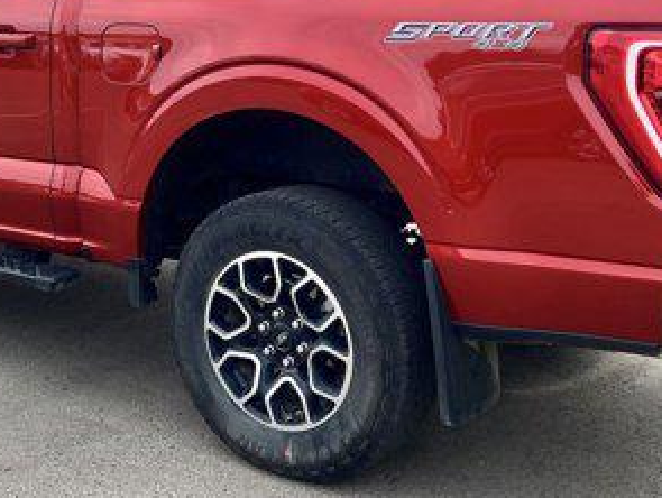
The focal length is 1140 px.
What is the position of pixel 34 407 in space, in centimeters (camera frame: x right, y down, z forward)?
(-102, 55, 392)

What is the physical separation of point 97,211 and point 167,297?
1646 mm

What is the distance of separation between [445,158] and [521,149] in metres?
0.21

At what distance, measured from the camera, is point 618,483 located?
11.7 ft

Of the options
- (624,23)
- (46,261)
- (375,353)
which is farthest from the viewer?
(46,261)

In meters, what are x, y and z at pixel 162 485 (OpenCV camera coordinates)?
(-0.50, 0.69, 3.39)

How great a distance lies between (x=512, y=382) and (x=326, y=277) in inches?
54.2

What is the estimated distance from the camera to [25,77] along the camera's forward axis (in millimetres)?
3774

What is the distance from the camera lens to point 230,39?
330 centimetres

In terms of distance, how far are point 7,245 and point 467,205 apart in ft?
6.57

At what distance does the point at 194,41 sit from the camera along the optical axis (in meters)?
3.37

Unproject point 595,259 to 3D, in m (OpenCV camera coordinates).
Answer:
(0.63, 0.02, 2.82)

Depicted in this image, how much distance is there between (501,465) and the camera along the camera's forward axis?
12.0 feet

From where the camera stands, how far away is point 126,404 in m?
3.98

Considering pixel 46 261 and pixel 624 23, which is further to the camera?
pixel 46 261

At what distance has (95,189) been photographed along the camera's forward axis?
147 inches

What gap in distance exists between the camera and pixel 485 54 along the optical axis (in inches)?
112

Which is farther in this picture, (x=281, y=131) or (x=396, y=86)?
(x=281, y=131)

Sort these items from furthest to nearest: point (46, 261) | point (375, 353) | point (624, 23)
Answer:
point (46, 261) > point (375, 353) > point (624, 23)

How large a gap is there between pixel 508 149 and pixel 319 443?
104cm

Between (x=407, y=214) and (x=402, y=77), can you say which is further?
(x=407, y=214)

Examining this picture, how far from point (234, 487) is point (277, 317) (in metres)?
0.51

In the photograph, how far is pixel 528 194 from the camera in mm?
2860
